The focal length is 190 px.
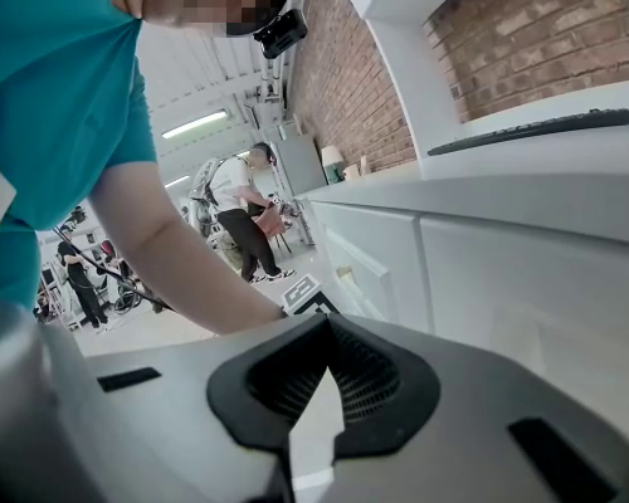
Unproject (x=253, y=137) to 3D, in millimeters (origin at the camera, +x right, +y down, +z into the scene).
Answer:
(-1465, -2624, 3882)

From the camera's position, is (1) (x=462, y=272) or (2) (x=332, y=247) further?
(2) (x=332, y=247)

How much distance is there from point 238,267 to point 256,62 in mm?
3097

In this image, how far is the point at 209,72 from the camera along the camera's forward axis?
1.873 meters

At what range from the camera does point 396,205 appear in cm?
10.4

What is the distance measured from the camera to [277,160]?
235.1cm

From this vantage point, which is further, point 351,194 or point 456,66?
point 456,66

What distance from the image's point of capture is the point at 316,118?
6.630 feet

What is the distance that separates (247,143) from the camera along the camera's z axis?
393.9 centimetres

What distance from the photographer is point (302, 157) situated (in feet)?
7.795

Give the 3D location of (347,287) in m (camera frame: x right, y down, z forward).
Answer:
(0.068, 0.074, 0.389)

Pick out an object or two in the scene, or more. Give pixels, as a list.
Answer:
- brick wall (550, 28)
- drawer fronts (362, 254)

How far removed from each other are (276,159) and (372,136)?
5.298 feet

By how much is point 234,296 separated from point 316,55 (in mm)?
2116

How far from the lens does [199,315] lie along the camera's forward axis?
0.914 ft

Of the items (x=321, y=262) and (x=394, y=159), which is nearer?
(x=394, y=159)

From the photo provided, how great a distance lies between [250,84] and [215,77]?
0.582 metres

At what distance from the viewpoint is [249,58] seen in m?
1.871
